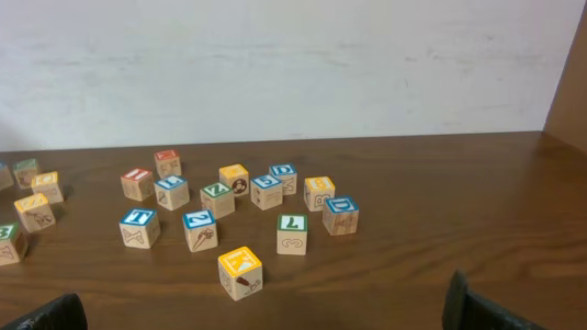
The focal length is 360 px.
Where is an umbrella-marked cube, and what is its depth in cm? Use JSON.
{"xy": [341, 212], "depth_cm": 37.7}
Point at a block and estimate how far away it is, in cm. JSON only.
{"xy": [2, 245], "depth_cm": 34.5}
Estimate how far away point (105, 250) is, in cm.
37.4
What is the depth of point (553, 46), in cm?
58.2
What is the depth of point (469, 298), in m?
0.09
